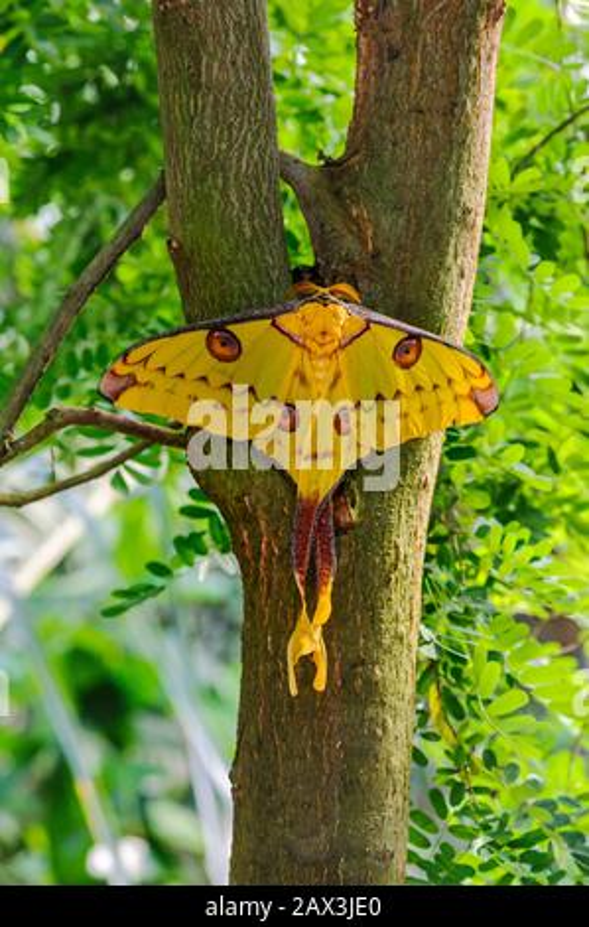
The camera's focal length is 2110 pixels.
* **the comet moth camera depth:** 1.007 m
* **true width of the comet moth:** 0.193 m
